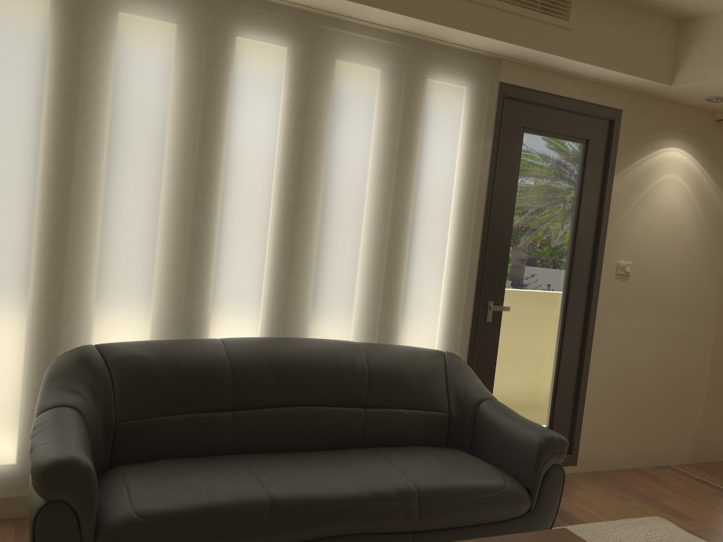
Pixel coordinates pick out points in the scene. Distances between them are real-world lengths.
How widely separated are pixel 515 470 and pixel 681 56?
277 centimetres

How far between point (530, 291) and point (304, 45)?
209cm

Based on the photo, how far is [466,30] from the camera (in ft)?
12.0

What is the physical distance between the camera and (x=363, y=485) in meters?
2.89

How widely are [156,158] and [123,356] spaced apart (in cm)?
96

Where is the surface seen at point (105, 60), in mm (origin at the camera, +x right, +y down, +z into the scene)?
(-1171, -967, 3208)

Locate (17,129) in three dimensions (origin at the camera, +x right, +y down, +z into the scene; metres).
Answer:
(-1.51, -0.62, 3.09)

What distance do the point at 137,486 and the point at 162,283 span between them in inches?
42.7

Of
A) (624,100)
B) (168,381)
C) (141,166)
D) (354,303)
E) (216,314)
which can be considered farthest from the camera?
(624,100)

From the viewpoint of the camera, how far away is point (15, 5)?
3033mm

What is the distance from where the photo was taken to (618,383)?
15.8 feet

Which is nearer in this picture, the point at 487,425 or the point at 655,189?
the point at 487,425

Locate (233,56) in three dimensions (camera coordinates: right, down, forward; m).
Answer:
(-0.63, -1.06, 3.45)

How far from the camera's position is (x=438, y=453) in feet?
11.1

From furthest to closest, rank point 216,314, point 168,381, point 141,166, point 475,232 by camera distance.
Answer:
1. point 475,232
2. point 216,314
3. point 141,166
4. point 168,381

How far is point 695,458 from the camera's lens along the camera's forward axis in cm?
524

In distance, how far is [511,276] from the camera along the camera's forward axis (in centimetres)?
440

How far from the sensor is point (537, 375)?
458 centimetres

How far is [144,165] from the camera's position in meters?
3.33

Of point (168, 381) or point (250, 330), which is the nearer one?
point (168, 381)

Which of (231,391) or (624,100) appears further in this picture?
(624,100)

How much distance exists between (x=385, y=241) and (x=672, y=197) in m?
2.28

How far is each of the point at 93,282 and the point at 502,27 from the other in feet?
8.17
